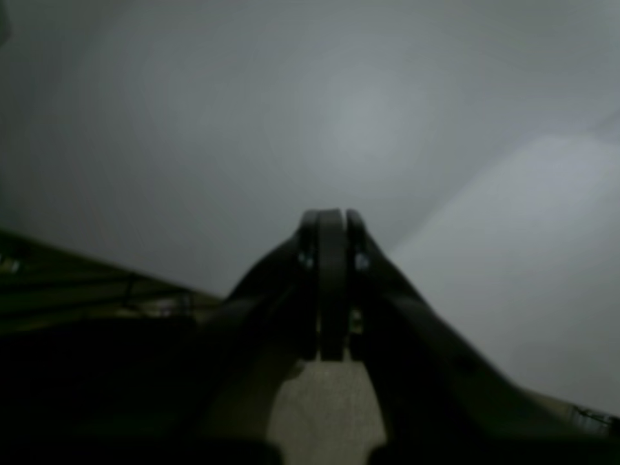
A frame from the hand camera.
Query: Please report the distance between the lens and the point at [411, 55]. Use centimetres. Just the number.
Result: 19.4
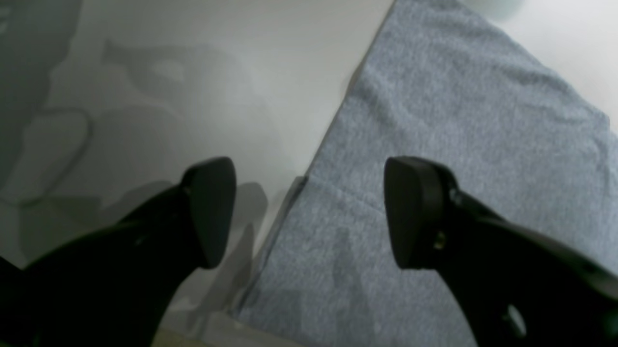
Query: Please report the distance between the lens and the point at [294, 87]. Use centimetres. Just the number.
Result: 22.2
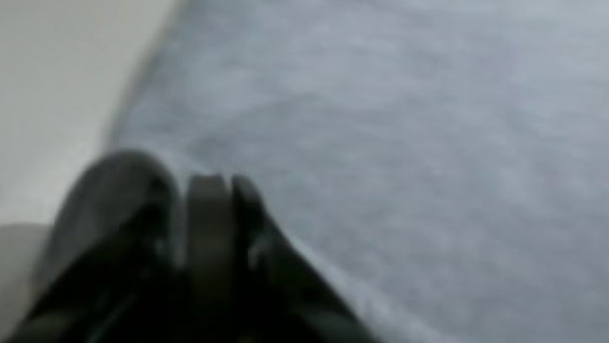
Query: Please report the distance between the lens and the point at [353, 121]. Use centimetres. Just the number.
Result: 22.8
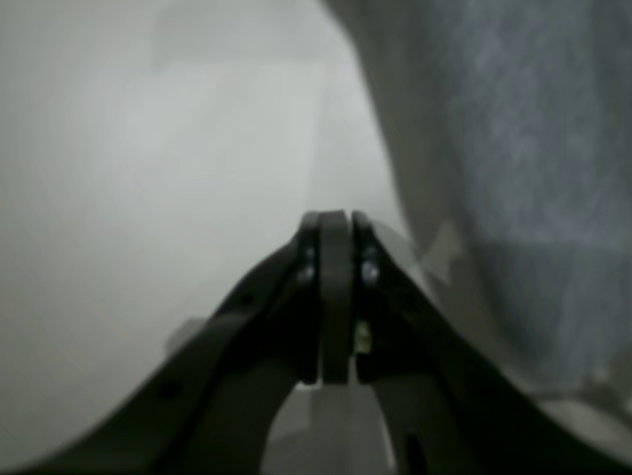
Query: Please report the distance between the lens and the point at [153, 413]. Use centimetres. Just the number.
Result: 5.7
